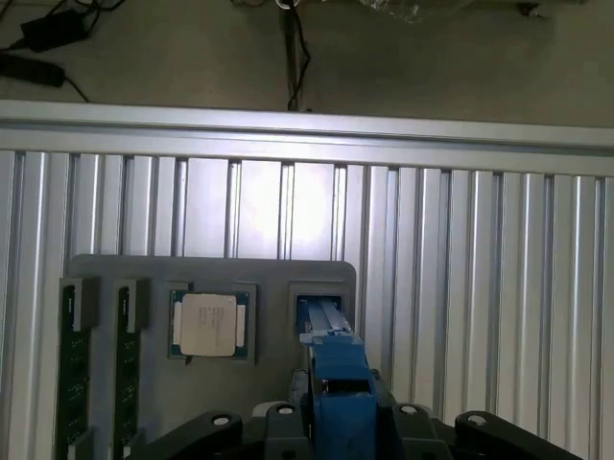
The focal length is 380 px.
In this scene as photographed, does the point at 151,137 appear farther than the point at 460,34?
No

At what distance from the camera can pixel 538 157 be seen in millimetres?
287

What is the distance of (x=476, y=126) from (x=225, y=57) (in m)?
1.004

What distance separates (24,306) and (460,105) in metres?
1.171

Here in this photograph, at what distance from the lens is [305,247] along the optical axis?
279 mm

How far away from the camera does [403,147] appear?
285 millimetres

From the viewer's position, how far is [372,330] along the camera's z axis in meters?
0.278

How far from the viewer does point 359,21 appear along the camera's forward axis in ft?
3.715

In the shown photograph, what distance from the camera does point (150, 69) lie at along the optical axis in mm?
1099

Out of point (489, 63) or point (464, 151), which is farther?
point (489, 63)

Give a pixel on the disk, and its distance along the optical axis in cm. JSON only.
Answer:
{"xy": [338, 379], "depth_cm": 11.2}

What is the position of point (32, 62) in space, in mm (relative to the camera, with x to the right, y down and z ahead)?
(-789, -495, 1074)

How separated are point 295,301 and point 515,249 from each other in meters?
0.172

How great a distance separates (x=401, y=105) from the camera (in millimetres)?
1120

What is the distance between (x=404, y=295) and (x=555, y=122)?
1.171m

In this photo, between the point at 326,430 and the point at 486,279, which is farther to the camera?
the point at 486,279

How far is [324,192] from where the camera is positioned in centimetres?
28.1

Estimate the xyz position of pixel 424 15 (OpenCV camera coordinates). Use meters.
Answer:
(0.329, -0.610, 1.041)
